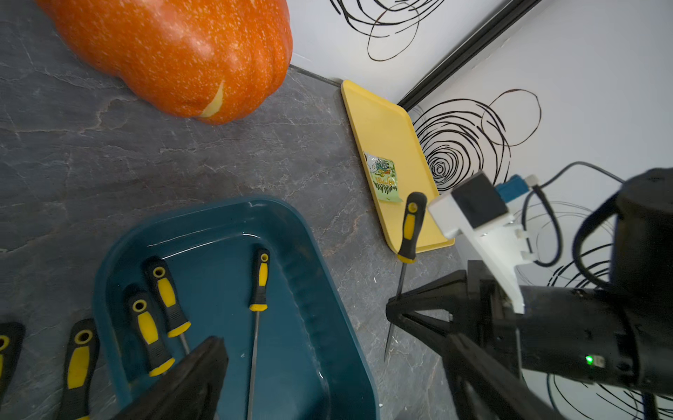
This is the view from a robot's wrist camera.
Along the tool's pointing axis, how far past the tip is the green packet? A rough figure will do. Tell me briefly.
16in in the pointing direction.
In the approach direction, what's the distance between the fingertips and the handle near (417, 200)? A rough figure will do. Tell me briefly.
Approx. 4in.
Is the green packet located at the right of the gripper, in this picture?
yes
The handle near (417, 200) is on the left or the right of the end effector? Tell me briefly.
Right, as far as I can tell.
